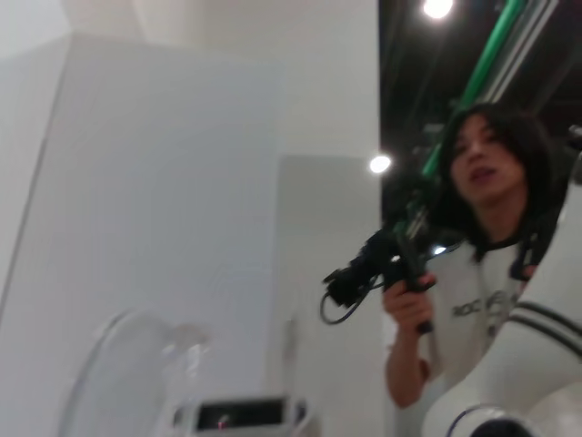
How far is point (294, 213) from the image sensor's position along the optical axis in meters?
1.989

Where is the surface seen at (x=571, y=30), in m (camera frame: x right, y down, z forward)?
(1.777, -1.181, 3.464)

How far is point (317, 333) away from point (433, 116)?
340.6 cm

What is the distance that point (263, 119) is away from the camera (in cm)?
101.0

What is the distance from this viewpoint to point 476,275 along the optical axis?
1.061m

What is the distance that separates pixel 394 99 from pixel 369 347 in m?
3.375

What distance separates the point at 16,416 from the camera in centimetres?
73.4

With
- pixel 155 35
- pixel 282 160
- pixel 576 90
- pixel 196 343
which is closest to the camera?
pixel 196 343

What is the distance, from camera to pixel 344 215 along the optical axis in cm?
198.7

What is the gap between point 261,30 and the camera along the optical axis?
237.4cm

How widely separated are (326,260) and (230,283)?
3.503 ft

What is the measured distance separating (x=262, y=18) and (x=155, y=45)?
1470 millimetres

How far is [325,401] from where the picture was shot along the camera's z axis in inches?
64.80

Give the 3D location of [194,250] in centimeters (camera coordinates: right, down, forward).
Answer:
(-14.4, 4.8, 87.7)

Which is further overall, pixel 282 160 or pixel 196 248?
pixel 282 160

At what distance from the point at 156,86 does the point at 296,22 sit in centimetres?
153.5

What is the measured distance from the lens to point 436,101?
4549 mm

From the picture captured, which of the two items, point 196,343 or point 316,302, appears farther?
point 316,302

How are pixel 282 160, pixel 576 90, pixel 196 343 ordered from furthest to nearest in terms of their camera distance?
pixel 576 90, pixel 282 160, pixel 196 343

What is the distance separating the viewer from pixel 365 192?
202.7 centimetres

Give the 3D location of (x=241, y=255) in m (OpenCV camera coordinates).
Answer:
(-0.069, 0.055, 0.884)

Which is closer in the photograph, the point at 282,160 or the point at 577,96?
the point at 282,160

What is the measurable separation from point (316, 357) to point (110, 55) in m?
1.089
